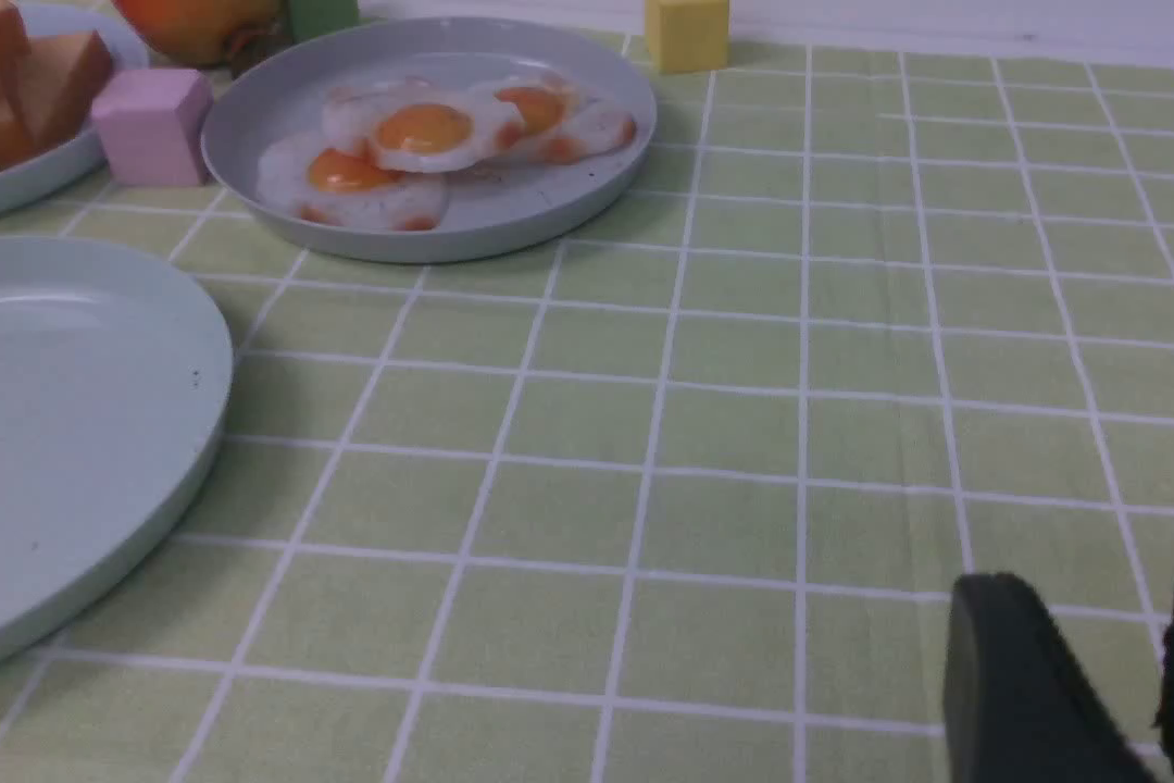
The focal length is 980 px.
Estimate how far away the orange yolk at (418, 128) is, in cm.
40.2
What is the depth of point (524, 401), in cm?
32.4
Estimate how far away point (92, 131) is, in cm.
39.6
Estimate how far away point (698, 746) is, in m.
0.241
